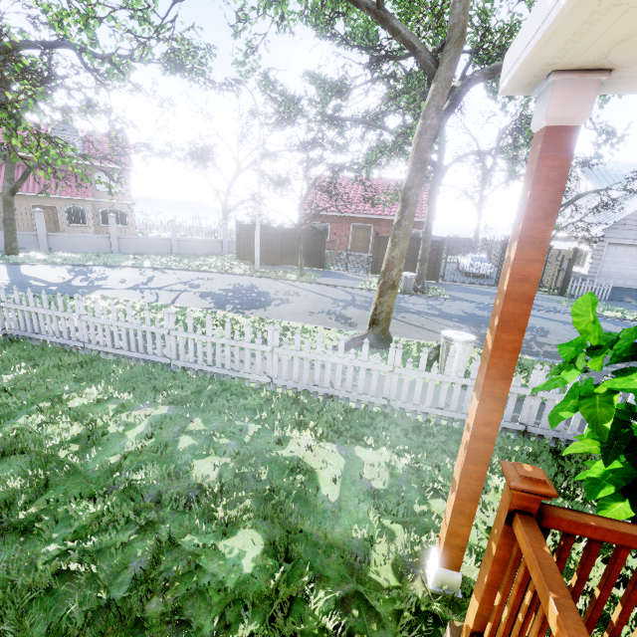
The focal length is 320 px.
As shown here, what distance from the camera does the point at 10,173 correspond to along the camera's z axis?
631 inches

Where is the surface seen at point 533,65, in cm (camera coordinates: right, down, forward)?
(103, -121, 153)

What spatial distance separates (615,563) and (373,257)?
19010 millimetres

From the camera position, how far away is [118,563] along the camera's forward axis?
8.32ft

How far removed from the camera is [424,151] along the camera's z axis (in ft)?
22.6

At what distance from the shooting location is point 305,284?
16312mm

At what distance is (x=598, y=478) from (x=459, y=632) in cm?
185

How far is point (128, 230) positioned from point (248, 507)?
33520 mm

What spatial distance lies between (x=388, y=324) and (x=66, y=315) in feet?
22.8

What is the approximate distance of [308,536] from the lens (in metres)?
2.95

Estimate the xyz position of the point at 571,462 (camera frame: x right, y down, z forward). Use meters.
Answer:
(3.40, 1.93, 4.27)

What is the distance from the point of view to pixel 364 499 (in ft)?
11.0

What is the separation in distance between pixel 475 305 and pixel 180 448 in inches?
548

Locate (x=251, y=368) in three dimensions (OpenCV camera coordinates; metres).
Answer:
(-1.35, 1.01, 6.39)

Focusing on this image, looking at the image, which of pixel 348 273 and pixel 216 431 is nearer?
pixel 216 431

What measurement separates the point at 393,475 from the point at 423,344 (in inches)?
210

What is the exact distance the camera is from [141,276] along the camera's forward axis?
1512 centimetres

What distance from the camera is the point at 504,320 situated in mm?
1951

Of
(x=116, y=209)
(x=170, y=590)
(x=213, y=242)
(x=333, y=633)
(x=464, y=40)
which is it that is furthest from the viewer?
(x=116, y=209)

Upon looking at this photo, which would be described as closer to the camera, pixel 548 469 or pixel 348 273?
pixel 548 469

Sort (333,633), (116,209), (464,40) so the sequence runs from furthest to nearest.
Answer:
1. (116,209)
2. (464,40)
3. (333,633)

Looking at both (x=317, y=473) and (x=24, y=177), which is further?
(x=24, y=177)

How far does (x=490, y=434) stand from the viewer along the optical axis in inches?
85.0
